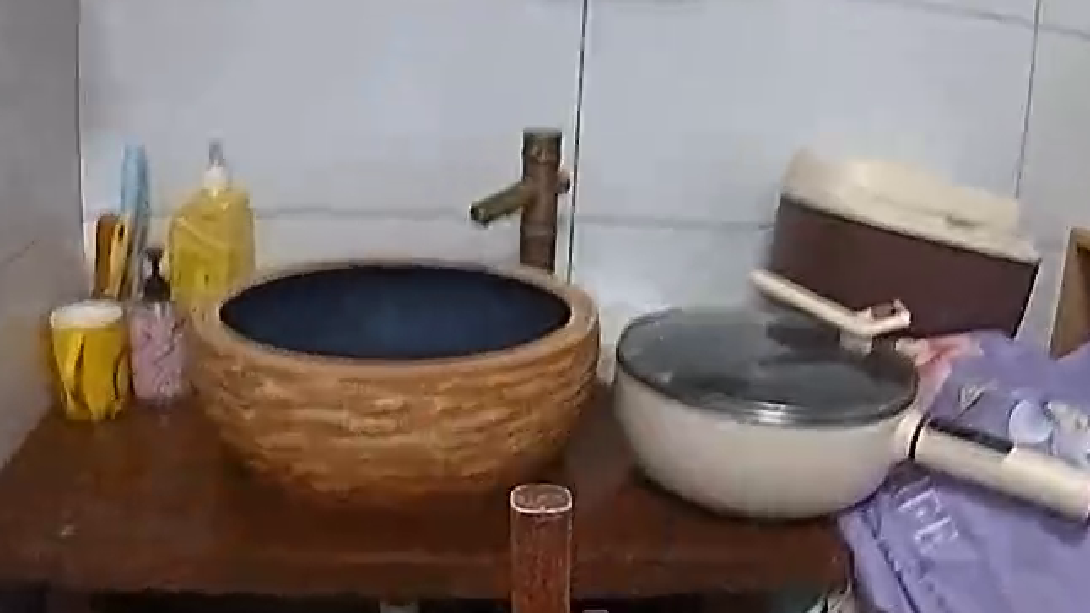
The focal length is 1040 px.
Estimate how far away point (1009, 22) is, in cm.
118.5
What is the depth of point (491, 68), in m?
1.150
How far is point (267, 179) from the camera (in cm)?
116.4
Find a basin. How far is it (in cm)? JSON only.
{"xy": [355, 379], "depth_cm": 80.3}
